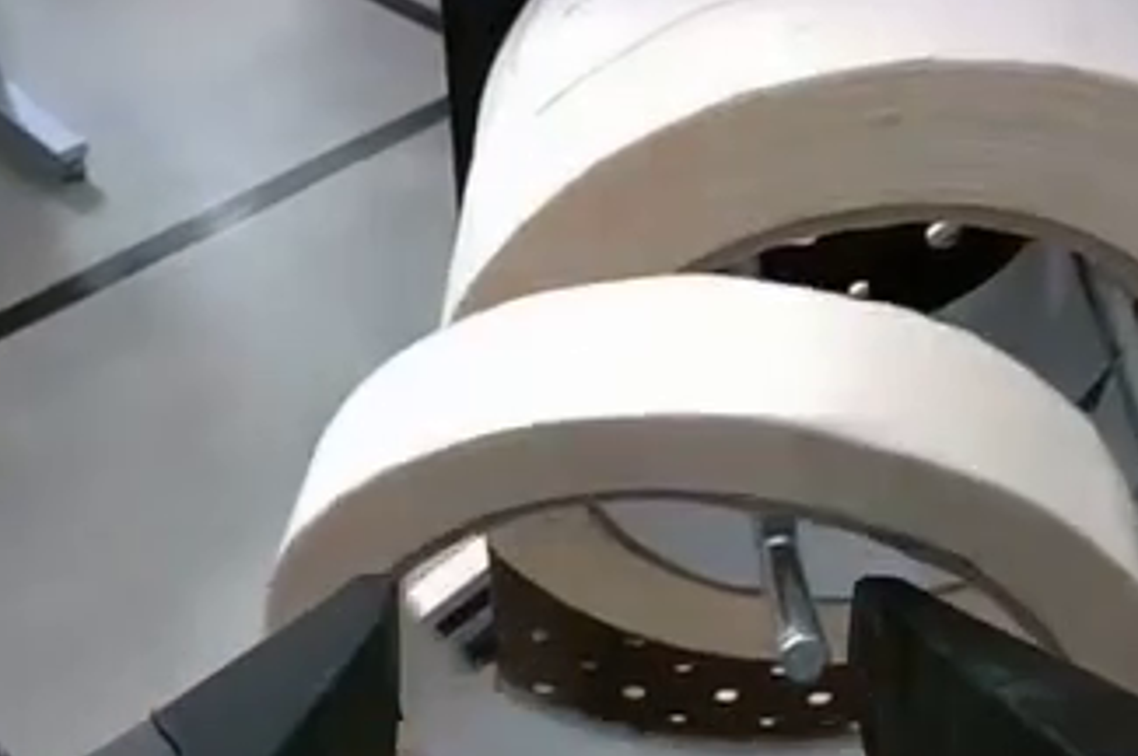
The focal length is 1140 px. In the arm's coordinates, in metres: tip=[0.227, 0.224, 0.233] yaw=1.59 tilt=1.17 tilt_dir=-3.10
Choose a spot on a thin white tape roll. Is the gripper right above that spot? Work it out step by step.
Thin white tape roll: pixel (709, 428)
Going straight down, the gripper lands at: (644, 634)
Offset right in the picture ≈ 0.006 m
Offset up in the picture ≈ 0.003 m
Picture right, in the arm's axes = (cos(yaw), sin(yaw)) = (cos(1.59), sin(1.59)) = (-0.019, 1.000)
Picture up, in the arm's axes = (-sin(yaw), cos(yaw)) = (-1.000, -0.019)
Move = offset right × picture right + offset up × picture up = 0.006 × (-0.019, 1.000) + 0.003 × (-1.000, -0.019) = (-0.003, 0.006) m
Target = tip + move = (0.227, 0.224) + (-0.003, 0.006) = (0.224, 0.230) m
Length of the move = √((-0.003)² + 0.006²) = 0.007 m
Lined up (within 0.02 m)? 0.007 < 0.02, so yes
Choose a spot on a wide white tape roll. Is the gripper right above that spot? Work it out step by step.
Wide white tape roll: pixel (919, 82)
Going straight down, the gripper lands at: (644, 634)
Offset right in the picture ≈ 0.031 m
Offset up in the picture ≈ 0.041 m
Picture right, in the arm's axes = (cos(yaw), sin(yaw)) = (cos(1.59), sin(1.59)) = (-0.019, 1.000)
Picture up, in the arm's axes = (-sin(yaw), cos(yaw)) = (-1.000, -0.019)
Move = offset right × picture right + offset up × picture up = 0.031 × (-0.019, 1.000) + 0.041 × (-1.000, -0.019) = (-0.042, 0.030) m
Target = tip + move = (0.227, 0.224) + (-0.042, 0.030) = (0.185, 0.254) m
Length of the move = √((-0.042)² + 0.030²) = 0.052 m
Lined up (within 0.02 m)? 0.052 ≥ 0.02, so no
